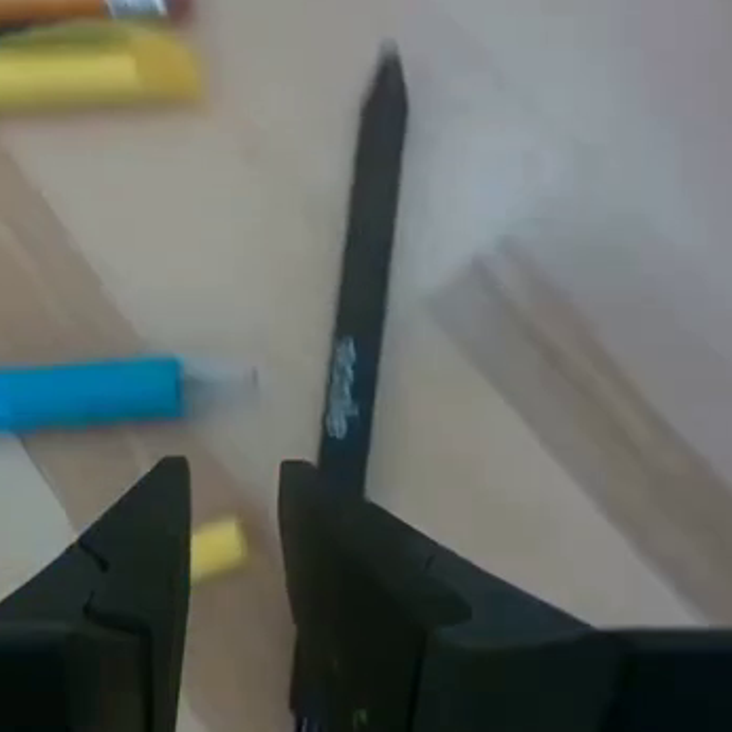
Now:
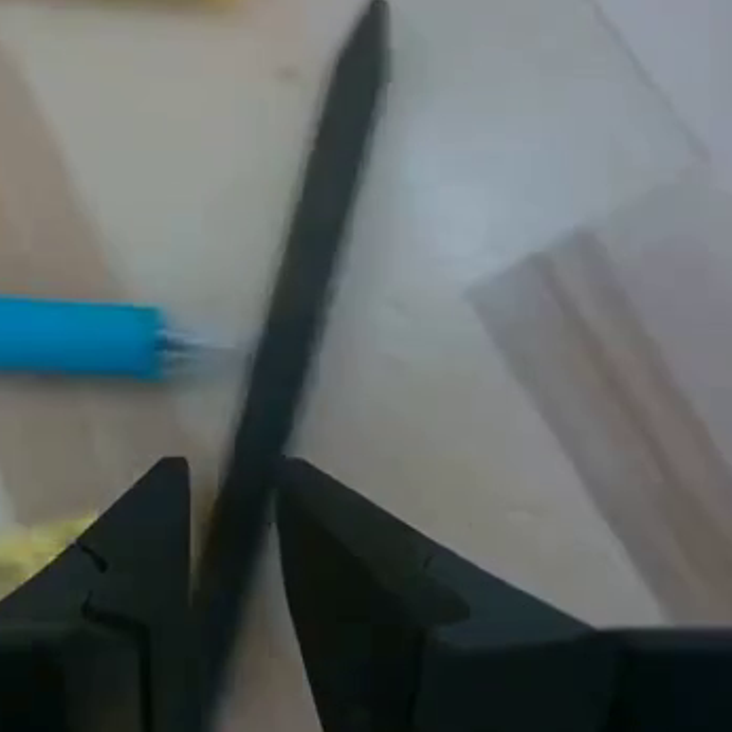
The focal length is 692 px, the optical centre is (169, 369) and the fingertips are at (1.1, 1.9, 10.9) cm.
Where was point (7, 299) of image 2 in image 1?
[53, 368]
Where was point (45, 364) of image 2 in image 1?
[92, 417]
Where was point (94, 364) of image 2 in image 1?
[132, 411]
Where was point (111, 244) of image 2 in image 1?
[131, 310]
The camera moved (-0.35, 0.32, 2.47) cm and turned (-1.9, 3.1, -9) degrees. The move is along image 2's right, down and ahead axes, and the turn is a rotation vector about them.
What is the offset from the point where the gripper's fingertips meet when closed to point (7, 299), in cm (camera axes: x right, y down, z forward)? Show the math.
Same point in image 1: (53, 368)
Lens distortion: small
Without the rotation = (53, 368) rotated by (1.9, -3.1, 9) degrees = (18, 324)
Parallax in y = 324 − 299 = 25 px
Pixels from centre = 324 − 369 = -45 px
Depth = (focal length × move down − pixels from centre × move ahead) / parallax = (692 × 0.32 − (-45) × 2.47) / 25 = (221.44 − (-111.15)) / 25 = 332.59 / 25 = 13.3 cm
Right of the camera = (x − centre x) × depth / focal length = (7 − 169) × 13.3 / 692 = -3.1 cm
Down from the camera = (y − centre y) × depth / focal length = (299 − 369) × 13.3 / 692 = -1.3 cm
From the fingertips = (right, down, depth) − fingertips = (-3.1, -1.3, 13.3) − (1.1, 1.9, 10.9) = (-4.2, -3.2, 2.4) cm
Between the fingers? no
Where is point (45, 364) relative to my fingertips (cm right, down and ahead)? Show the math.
Same point in image 1: (92, 417)
Lens distortion: small
Without the rotation = (92, 417) rotated by (1.9, -3.1, 9) degrees = (49, 379)
Parallax in y = 379 − 364 = 15 px
Pixels from centre = 379 − 369 = 10 px
Depth = (focal length × move down − pixels from centre × move ahead) / parallax = (692 × 0.32 − 10 × 2.47) / 15 = (221.44 − 24.7) / 15 = 196.74 / 15 = 13.1 cm
Right of the camera = (x − centre x) × depth / focal length = (45 − 169) × 13.1 / 692 = -2.3 cm
Down from the camera = (y − centre y) × depth / focal length = (364 − 369) × 13.1 / 692 = -0.1 cm
From the fingertips = (right, down, depth) − fingertips = (-2.3, -0.1, 13.1) − (1.1, 1.9, 10.9) = (-3.4, -2.0, 2.2) cm
Between the fingers? no
